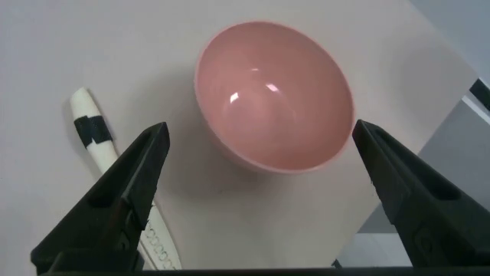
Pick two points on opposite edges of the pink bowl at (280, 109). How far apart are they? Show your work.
Actual size ≈ 14.5 cm
Opposite edges: (239, 24), (309, 169)
Apparent size = sqrt((309 - 239)^2 + (169 - 24)^2) = 161 px
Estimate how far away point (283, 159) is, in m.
0.242
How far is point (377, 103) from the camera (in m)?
0.354
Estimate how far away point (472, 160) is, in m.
0.502
